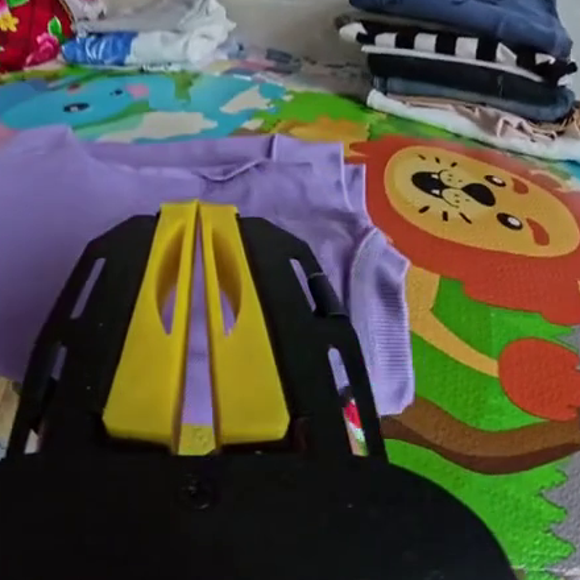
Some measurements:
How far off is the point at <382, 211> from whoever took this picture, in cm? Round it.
It's 47 cm away.
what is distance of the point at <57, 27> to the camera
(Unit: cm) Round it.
87 cm, roughly.
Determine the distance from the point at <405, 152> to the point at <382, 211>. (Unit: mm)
Around 219 mm.
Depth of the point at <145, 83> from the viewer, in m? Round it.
Roughly 0.79 m.
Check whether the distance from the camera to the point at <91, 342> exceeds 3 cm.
Yes.
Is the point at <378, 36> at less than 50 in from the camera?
Yes.
